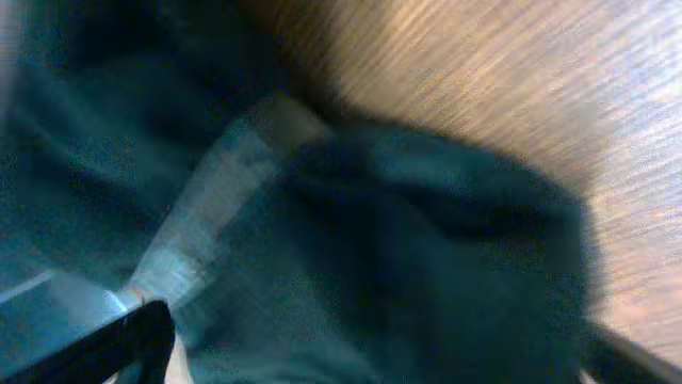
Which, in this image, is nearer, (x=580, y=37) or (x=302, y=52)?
(x=580, y=37)

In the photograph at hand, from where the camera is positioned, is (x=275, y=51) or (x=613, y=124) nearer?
(x=613, y=124)

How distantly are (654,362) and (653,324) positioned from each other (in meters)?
0.03

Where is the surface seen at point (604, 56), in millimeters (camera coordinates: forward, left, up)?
(65, -51, 26)

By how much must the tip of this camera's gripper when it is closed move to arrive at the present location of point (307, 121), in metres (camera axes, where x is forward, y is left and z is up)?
(0.004, 0.008, 0.055)

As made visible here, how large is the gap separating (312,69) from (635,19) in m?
0.07

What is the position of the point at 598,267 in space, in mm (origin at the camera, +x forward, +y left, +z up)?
(85, -64, -19)

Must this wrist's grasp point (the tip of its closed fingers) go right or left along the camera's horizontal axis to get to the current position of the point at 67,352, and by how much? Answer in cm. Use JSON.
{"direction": "left", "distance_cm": 5.1}

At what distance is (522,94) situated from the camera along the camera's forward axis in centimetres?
7.5

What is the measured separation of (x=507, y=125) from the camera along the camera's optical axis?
0.259 ft

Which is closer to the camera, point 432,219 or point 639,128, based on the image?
point 639,128

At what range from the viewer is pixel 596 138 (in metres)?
0.07

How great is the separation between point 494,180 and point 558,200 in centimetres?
1.5

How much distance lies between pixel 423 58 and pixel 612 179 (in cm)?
5.0

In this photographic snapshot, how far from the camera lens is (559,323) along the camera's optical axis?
7.9cm

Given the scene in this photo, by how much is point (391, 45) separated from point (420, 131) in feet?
0.07

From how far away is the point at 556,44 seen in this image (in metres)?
0.07

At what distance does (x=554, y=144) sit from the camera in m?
0.08

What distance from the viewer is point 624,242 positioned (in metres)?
0.08

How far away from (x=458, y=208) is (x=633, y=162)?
0.04m

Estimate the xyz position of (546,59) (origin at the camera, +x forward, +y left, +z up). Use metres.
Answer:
(0.070, -0.042, 0.027)

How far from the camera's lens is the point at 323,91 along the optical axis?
0.314 ft

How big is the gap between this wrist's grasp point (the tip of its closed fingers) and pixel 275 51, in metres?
0.08

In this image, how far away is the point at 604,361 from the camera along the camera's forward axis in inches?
2.63
